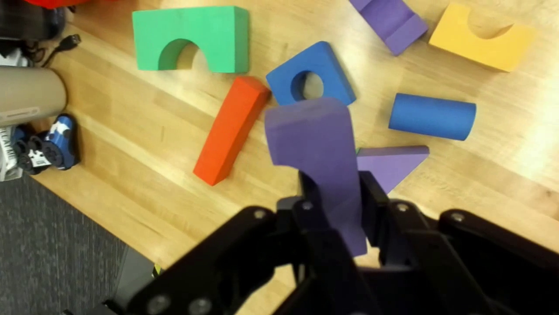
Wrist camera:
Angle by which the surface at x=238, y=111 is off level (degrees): 2
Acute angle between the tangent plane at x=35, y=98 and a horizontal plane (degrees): 85
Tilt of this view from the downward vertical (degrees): 27
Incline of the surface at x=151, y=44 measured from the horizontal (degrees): 1
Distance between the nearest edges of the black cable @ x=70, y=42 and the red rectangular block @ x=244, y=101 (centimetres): 28.5
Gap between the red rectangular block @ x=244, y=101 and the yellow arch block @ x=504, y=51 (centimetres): 18.2
